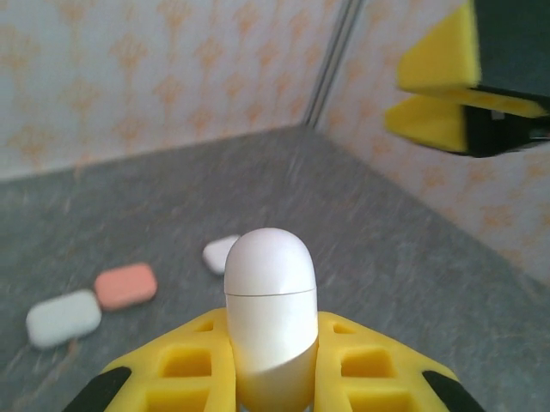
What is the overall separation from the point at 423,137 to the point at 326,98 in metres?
0.636

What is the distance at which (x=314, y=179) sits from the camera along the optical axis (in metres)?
0.662

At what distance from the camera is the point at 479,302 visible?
0.509 metres

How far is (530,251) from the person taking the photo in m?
0.637

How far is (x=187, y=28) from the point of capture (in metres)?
0.534

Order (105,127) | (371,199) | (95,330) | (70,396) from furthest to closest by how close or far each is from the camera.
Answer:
(371,199), (105,127), (95,330), (70,396)

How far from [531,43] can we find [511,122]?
0.330 ft

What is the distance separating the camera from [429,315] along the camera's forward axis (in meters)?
0.464

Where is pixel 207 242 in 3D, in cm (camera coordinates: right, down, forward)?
(-8.7, 4.9, 46.4)

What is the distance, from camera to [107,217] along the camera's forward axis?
1.483 feet

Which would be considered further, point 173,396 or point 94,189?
point 94,189

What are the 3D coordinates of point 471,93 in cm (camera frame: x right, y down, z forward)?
(8.5, -4.8, 14.2)

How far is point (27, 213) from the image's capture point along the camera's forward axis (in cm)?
42.3

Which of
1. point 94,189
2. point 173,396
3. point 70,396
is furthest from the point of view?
point 94,189

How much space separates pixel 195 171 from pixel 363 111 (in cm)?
44.5

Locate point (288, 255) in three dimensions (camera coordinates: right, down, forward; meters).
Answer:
(0.004, 0.011, 0.076)

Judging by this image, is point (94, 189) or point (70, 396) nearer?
point (70, 396)

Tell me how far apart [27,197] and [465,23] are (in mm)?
507

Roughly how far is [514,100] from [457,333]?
40.8 centimetres

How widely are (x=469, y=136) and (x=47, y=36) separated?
484 mm

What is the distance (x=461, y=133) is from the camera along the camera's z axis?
0.802 ft

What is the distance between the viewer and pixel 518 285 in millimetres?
567
